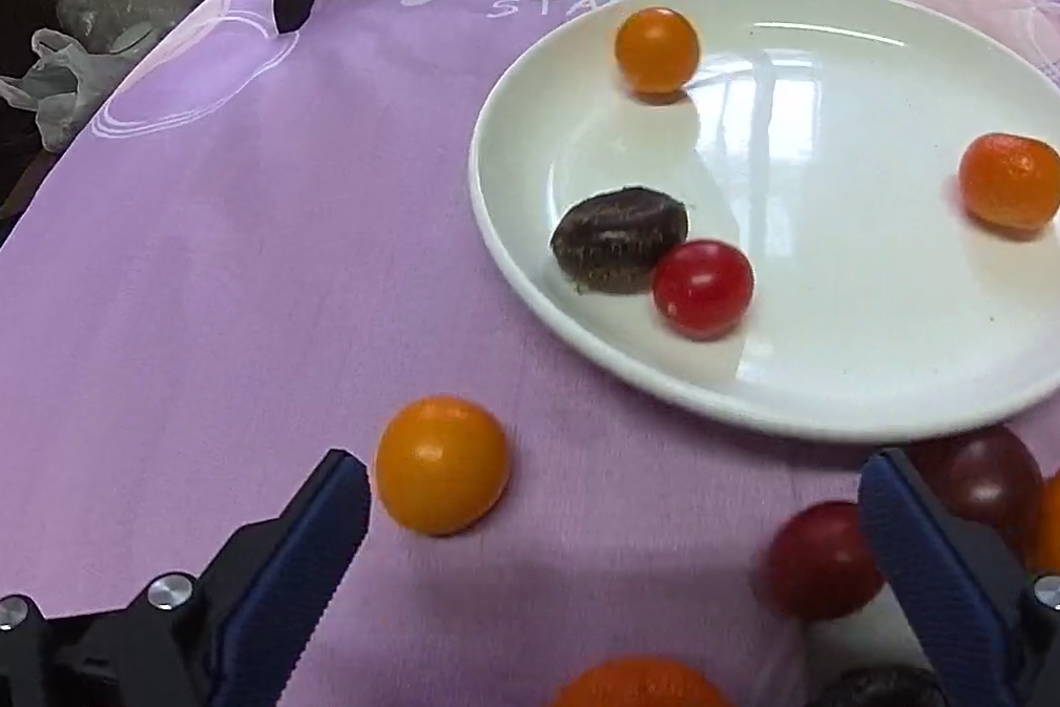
What's the grasp width for the dark brown fruit?
0.042 m
how far away is the white plate near x=886, y=370 from the red tomato near x=704, y=288
0.064 m
For the red tomato, is its width over 0.04 m? Write 1 for yes and 0 for no.
0
closer to camera: the white plate or the orange?
the orange
